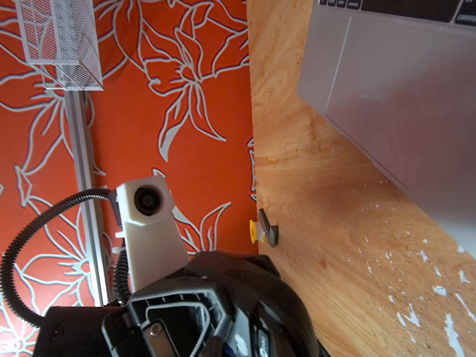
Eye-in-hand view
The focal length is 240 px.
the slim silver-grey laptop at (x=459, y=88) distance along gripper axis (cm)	9.1
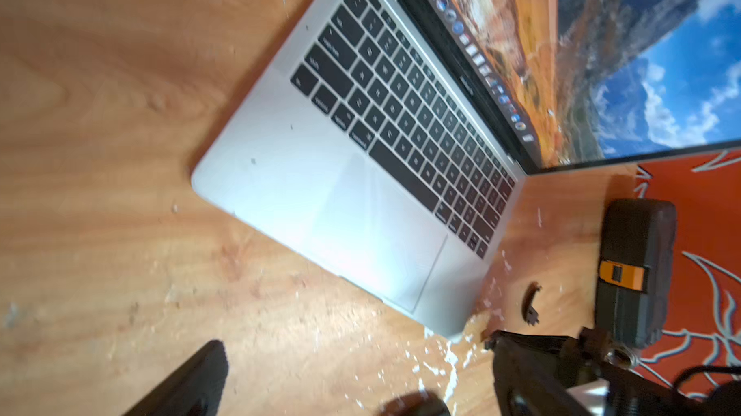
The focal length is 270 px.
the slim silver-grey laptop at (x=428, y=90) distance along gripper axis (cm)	21.0
